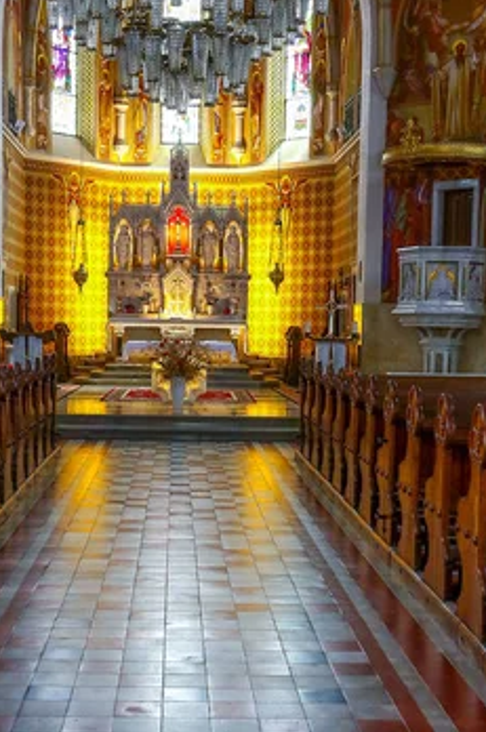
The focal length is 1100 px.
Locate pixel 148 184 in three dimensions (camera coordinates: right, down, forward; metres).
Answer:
(-2.31, -4.42, 26.90)

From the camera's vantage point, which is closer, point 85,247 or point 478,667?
point 478,667

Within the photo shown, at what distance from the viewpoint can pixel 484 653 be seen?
524 centimetres

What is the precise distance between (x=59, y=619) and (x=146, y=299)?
65.4 ft

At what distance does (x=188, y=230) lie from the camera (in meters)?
25.6

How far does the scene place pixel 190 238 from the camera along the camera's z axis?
84.2ft

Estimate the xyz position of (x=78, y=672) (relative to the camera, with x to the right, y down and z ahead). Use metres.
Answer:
(-0.78, 1.46, 5.18)

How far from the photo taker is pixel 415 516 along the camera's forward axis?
692 centimetres

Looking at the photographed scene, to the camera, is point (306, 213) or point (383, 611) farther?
point (306, 213)

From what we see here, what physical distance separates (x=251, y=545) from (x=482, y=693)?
133 inches

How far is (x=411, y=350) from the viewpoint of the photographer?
19.7m

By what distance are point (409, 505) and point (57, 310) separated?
63.3 ft

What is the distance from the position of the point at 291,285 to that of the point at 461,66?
805 centimetres

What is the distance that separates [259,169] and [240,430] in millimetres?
12523

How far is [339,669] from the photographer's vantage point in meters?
5.32

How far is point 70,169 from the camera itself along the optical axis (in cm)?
2571

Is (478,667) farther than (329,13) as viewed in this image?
No

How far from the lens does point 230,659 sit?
545 cm

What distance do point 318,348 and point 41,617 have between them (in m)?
14.6

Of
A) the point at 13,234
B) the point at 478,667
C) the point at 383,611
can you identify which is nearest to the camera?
the point at 478,667

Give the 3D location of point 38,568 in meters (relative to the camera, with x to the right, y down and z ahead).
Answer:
(-1.36, 1.36, 7.28)

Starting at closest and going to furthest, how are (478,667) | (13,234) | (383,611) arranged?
(478,667) < (383,611) < (13,234)

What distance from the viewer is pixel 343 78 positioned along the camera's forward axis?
80.3ft
